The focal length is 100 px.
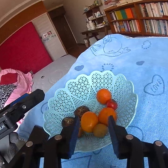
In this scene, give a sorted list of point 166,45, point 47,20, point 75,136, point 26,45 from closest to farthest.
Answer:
1. point 75,136
2. point 166,45
3. point 26,45
4. point 47,20

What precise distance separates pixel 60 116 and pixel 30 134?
125mm

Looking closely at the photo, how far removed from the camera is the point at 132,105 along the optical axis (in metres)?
0.163

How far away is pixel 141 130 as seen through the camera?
15.1cm

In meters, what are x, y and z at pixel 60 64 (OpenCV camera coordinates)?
(-0.468, -0.388, 1.936)

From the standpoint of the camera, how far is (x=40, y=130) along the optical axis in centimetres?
24.3

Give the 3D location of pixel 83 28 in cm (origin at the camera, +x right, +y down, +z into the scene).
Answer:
(-7.7, -231.8, 369.9)

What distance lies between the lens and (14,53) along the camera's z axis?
8.368 ft

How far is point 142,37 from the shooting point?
433mm

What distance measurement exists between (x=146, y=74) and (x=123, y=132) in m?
0.243

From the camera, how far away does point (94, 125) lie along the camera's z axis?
0.180 metres

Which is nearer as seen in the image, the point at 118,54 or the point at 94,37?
the point at 118,54

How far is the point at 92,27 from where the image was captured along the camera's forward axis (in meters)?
2.308

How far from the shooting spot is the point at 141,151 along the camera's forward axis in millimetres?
50

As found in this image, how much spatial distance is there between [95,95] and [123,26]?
1844mm

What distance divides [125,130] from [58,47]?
3777mm

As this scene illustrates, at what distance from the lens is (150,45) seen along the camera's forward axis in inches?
14.26

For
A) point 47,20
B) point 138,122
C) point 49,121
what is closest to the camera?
point 138,122

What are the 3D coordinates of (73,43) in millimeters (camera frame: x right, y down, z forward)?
(-644, -2364, 5449)

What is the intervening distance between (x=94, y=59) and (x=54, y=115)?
0.264 meters

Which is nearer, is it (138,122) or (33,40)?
(138,122)

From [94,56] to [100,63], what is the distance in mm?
54

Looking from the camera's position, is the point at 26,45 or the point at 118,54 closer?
the point at 118,54
